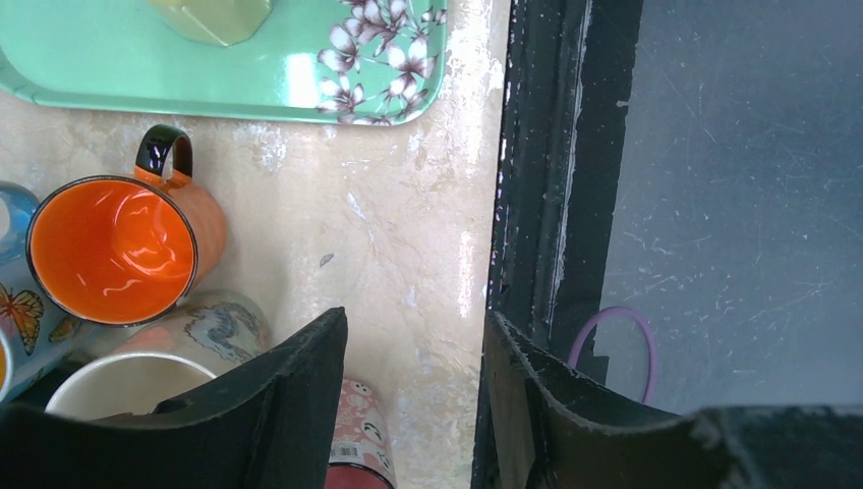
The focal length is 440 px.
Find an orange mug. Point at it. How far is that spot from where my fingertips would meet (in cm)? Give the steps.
Where the fingertips would meet: pixel (414, 320), depth: about 14.8 cm
Orange mug: pixel (127, 233), depth: about 31.6 cm
Forward = object depth - fingertip depth = 31.6 - 14.8 = 16.8 cm
Right of the fingertips: about -21.9 cm
Down from the fingertips: about -3.5 cm
Total distance = sqrt(forward^2 + right^2 + down^2) = sqrt(16.8^2 + (-21.9)^2 + (-3.5)^2) = 27.8 cm
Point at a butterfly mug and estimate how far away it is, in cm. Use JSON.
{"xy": [40, 331], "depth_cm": 24.1}
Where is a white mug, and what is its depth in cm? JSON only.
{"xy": [208, 336], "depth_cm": 25.1}
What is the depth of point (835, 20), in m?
0.402
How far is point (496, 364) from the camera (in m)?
0.118
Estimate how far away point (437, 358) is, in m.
0.396
